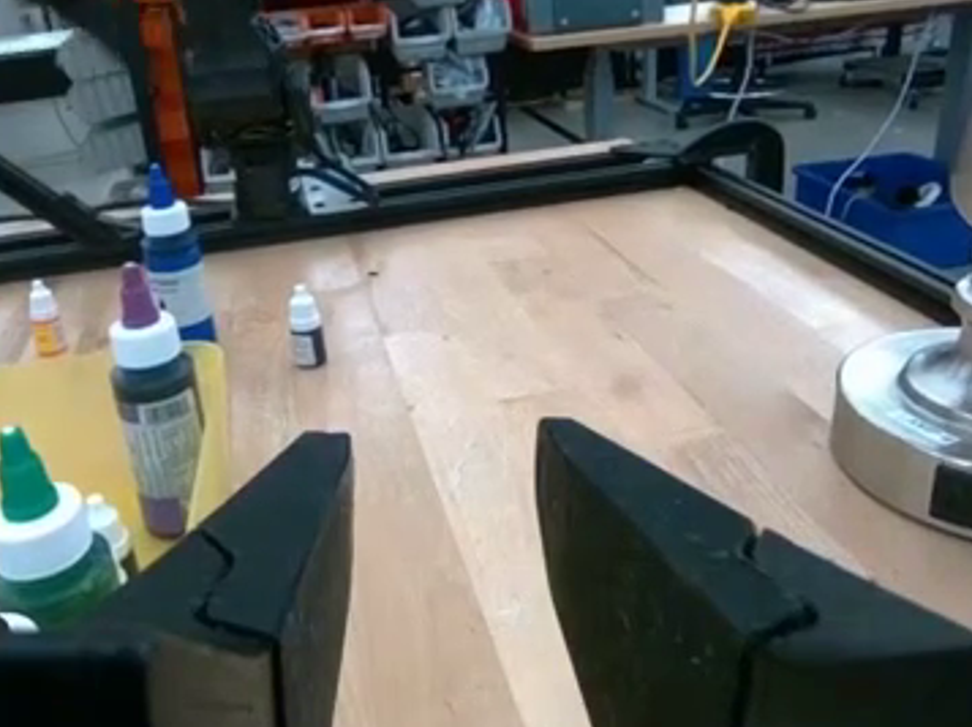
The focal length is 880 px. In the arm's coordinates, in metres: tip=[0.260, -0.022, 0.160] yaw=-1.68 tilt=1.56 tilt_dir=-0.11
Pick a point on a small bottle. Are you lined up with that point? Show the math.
Small bottle: pixel (58, 573)
Going straight down, the gripper lands: below the picture
Gap right in the picture ≈ -0.106 m
Gap up in the picture ≈ 0.103 m
Picture right, in the arm's axes = (cos(yaw), sin(yaw)) = (cos(-1.68), sin(-1.68)) = (-0.109, -0.994)
Picture up, in the arm's axes = (-sin(yaw), cos(yaw)) = (0.994, -0.109)
Move = gap right × picture right + gap up × picture up = -0.106 × (-0.109, -0.994) + 0.103 × (0.994, -0.109) = (0.114, 0.094) m
Goal = tip + move = (0.260, -0.022) + (0.114, 0.094) = (0.374, 0.072) m
Length of the move = √(0.114² + 0.094²) = 0.148 m
Lined up (within 0.02 m)? 0.148 ≥ 0.02, so no
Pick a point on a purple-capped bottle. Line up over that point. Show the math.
Purple-capped bottle: pixel (153, 366)
Going straight down, the gripper lands: below the picture
Gap right in the picture ≈ -0.104 m
Gap up in the picture ≈ 0.222 m
Picture right, in the arm's axes = (cos(yaw), sin(yaw)) = (cos(-1.68), sin(-1.68)) = (-0.109, -0.994)
Picture up, in the arm's axes = (-sin(yaw), cos(yaw)) = (0.994, -0.109)
Move = gap right × picture right + gap up × picture up = -0.104 × (-0.109, -0.994) + 0.222 × (0.994, -0.109) = (0.232, 0.079) m
Goal = tip + move = (0.260, -0.022) + (0.232, 0.079) = (0.492, 0.057) m
Length of the move = √(0.232² + 0.079²) = 0.245 m
Lined up before the move (within 0.02 m)? 0.245 ≥ 0.02, so no
